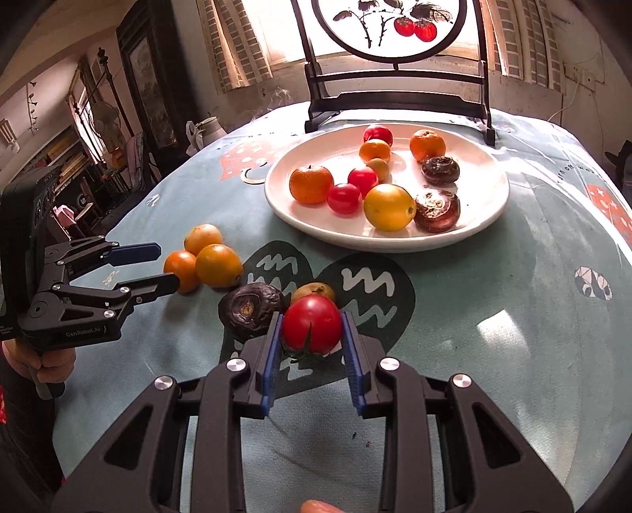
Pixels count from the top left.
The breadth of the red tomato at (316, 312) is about 2.7 cm.
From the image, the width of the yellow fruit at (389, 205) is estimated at 3.8 cm.
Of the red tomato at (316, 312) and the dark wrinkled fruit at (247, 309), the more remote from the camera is the dark wrinkled fruit.
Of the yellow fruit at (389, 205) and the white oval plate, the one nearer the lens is the yellow fruit.
